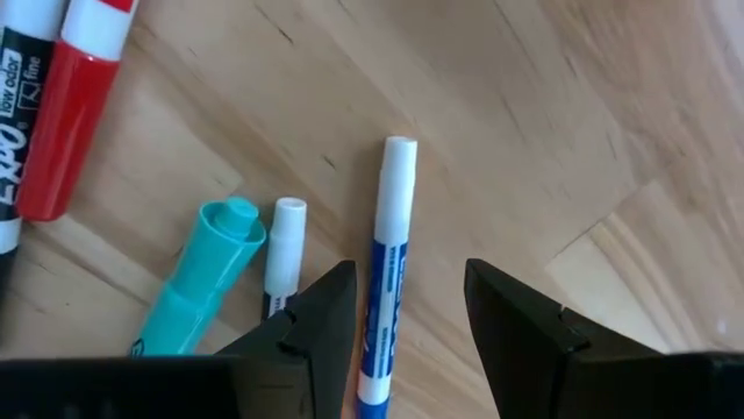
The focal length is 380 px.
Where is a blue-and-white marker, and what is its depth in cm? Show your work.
Position in the image: (387, 279)
Endpoints: (370, 276), (404, 280)
Apparent span = sqrt((404 - 370)^2 + (280 - 276)^2) = 34 px
Real span ≈ 1.0 cm
Distance from the camera = focal length * real span / apparent span = 380 * 1.0 / 34 = 11.2 cm
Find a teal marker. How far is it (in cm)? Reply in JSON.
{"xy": [191, 285], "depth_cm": 10.2}
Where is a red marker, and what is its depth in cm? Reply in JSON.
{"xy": [68, 105], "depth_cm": 8.7}
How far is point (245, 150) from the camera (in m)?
0.102
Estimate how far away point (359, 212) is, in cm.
11.1
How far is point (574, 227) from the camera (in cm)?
11.9
